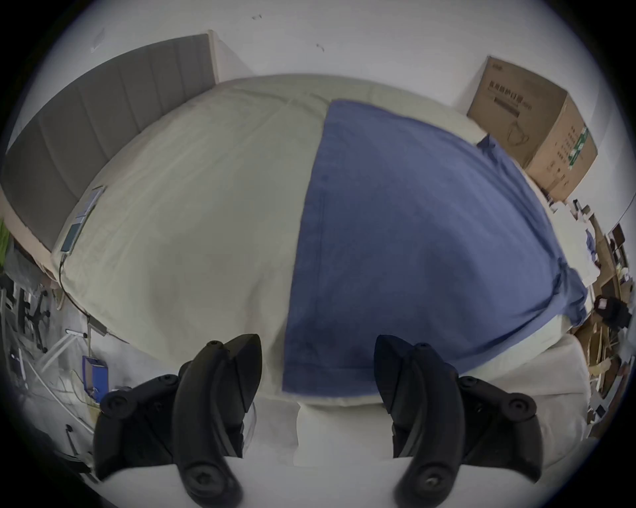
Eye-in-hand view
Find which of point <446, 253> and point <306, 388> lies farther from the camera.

point <446, 253>

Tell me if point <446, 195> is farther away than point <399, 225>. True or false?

True.

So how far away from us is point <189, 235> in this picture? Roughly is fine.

Depth: 0.16 m.

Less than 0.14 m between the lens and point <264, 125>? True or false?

False.

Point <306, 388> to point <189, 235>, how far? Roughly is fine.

I'd say 0.17 m.

